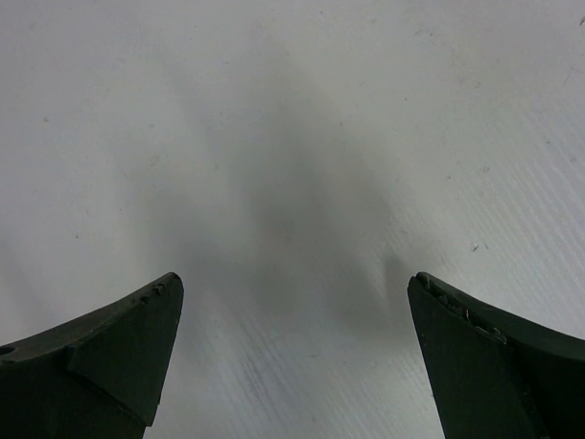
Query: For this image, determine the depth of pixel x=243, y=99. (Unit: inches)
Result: 8.5
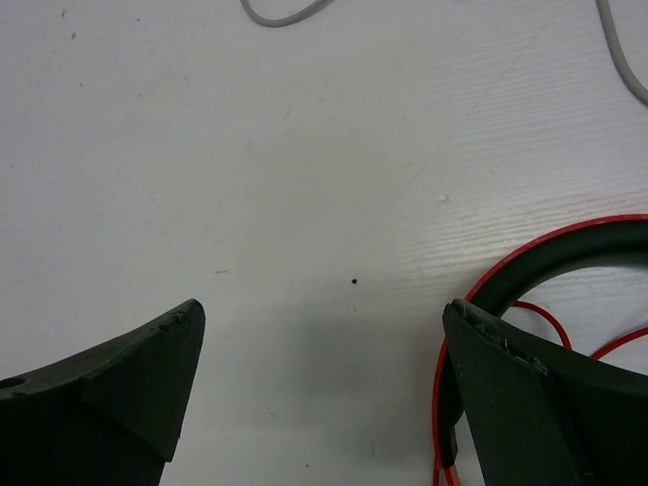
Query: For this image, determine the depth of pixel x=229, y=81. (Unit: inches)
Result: 10.9
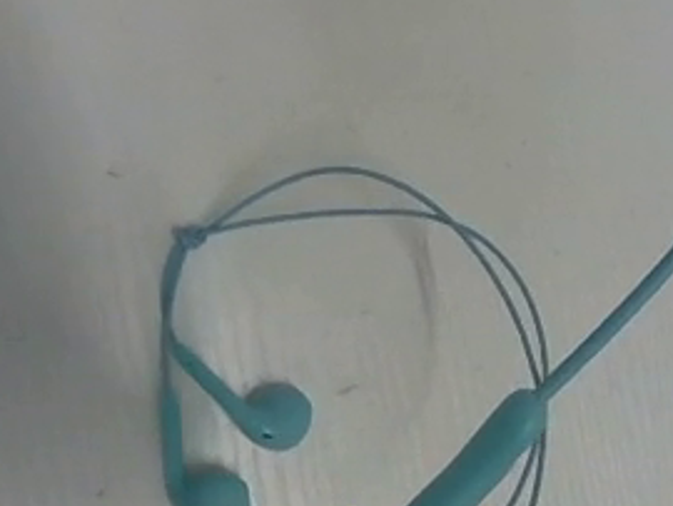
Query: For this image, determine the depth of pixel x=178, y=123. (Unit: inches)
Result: 9.5
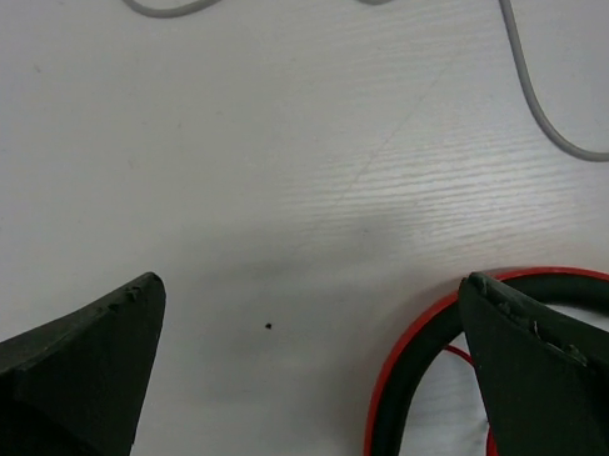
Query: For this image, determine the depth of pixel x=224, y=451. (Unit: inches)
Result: 10.4
